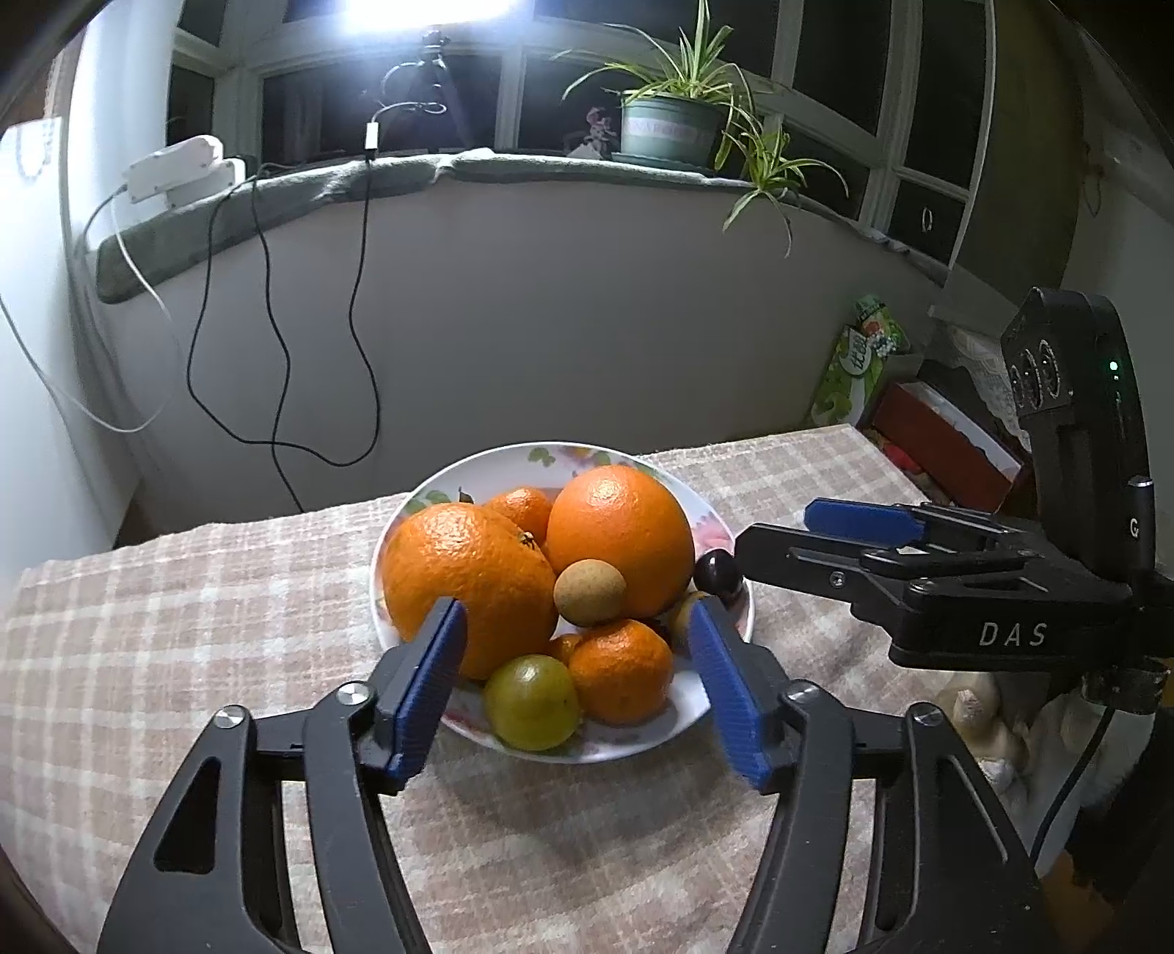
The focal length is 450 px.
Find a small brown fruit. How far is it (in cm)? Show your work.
Location: (588, 591)
Edge pixels: (554, 592), (625, 592)
Apparent size = 625 - 554 = 71 px
True size ~ 2.6 cm
Distance = focal length * true size / apparent size = 450 * 2.6 / 71 = 16.5 cm
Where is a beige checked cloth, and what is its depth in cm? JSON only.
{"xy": [662, 869], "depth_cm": 13.0}
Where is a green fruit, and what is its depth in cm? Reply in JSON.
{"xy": [532, 704], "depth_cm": 13.4}
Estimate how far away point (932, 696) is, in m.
0.184
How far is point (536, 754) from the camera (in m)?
0.138
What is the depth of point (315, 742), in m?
0.057
